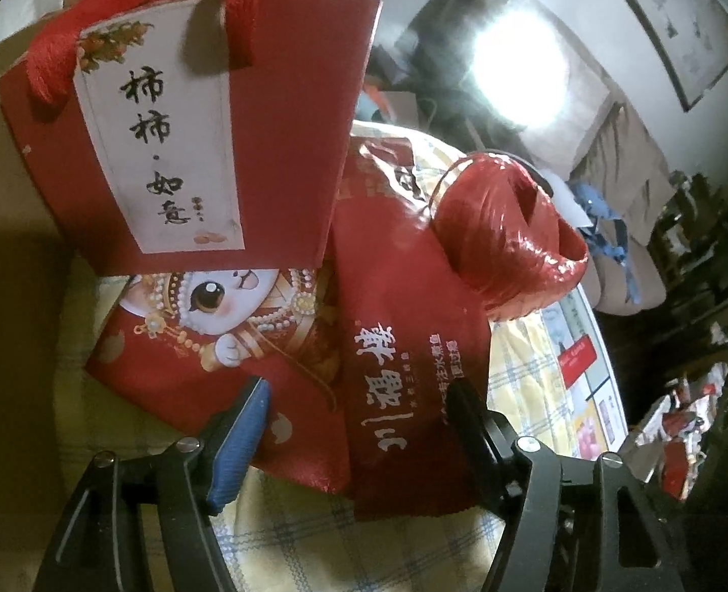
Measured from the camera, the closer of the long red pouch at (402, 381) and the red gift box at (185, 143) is the red gift box.
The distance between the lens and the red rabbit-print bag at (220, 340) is 12.5 cm.
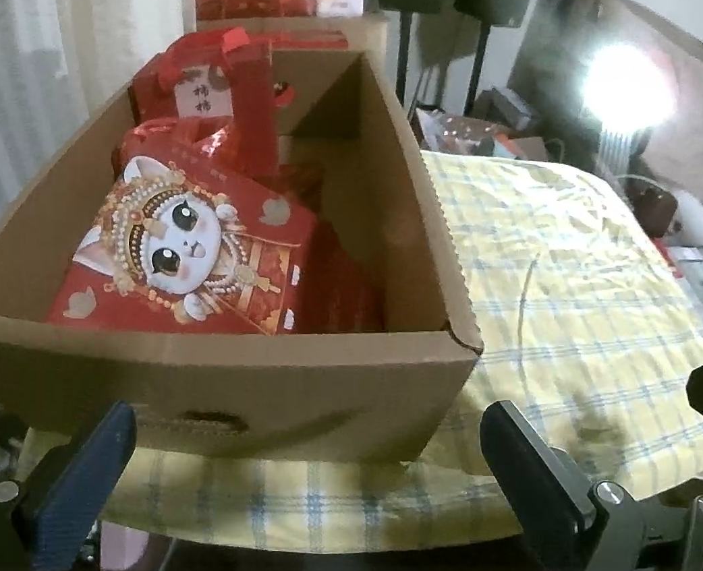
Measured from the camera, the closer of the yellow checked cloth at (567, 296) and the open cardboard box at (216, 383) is the open cardboard box.
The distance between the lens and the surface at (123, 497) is 18.1 cm.
